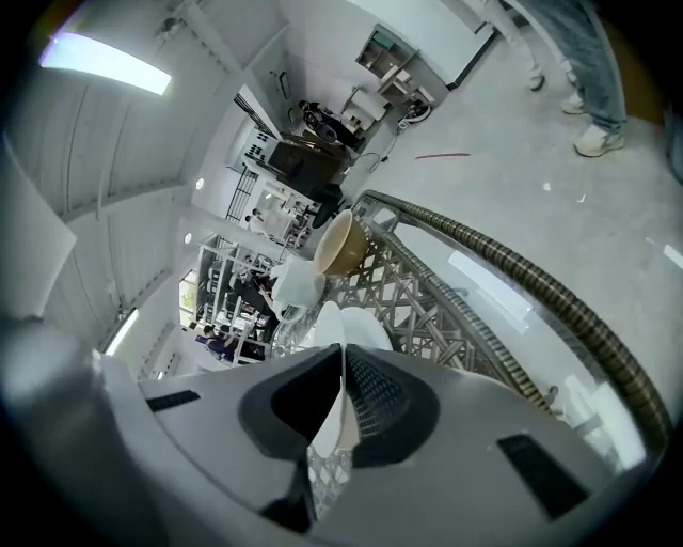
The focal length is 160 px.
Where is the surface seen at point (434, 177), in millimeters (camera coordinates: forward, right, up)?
(1114, 726, 732)

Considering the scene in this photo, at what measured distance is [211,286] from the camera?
8.230 feet

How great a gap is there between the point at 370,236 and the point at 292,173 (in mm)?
2167

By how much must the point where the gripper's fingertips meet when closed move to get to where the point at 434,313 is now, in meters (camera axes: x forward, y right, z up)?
(0.023, 0.086, 0.013)

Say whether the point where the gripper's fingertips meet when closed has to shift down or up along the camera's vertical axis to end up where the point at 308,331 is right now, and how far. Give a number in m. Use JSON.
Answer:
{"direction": "down", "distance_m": 0.086}

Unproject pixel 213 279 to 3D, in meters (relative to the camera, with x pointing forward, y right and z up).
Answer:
(2.442, -2.363, -0.201)

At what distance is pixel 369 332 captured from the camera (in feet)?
0.52

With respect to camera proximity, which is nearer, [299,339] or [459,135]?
[299,339]

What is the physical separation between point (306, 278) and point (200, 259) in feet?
9.61

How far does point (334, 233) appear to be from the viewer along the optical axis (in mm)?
305

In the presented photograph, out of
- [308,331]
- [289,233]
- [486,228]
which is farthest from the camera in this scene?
[289,233]

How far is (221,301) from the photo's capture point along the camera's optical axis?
9.432ft

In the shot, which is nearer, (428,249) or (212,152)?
(428,249)

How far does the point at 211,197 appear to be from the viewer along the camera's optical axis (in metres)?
6.11

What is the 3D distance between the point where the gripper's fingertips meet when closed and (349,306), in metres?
0.14

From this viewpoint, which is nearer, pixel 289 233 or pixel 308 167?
pixel 308 167

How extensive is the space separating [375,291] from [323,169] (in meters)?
5.49

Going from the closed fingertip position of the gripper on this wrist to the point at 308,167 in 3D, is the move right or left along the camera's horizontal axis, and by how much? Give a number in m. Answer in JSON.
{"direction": "left", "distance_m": 0.455}

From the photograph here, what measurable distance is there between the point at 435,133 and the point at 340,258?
2045 millimetres

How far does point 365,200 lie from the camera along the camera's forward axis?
344 mm

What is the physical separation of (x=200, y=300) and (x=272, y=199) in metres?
6.63

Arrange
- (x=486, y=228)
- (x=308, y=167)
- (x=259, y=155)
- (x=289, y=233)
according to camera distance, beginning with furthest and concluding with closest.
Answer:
(x=259, y=155) → (x=289, y=233) → (x=308, y=167) → (x=486, y=228)

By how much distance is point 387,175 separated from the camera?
1860 millimetres

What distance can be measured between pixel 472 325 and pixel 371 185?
2438 mm

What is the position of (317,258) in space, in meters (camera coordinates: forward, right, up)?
(0.297, -0.052, 0.019)

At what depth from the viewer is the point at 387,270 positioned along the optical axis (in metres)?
0.21

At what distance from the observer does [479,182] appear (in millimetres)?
751
